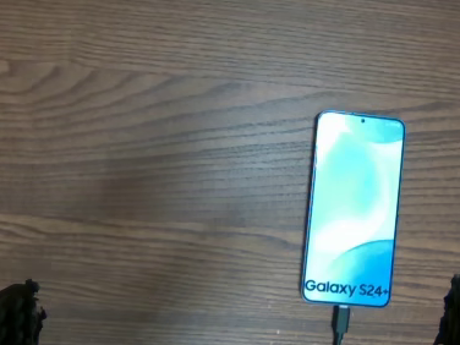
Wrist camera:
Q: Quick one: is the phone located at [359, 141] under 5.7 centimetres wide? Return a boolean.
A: False
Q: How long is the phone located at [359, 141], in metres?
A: I'd guess 0.156 metres.
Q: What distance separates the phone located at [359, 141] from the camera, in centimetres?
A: Close to 32.9 centimetres.
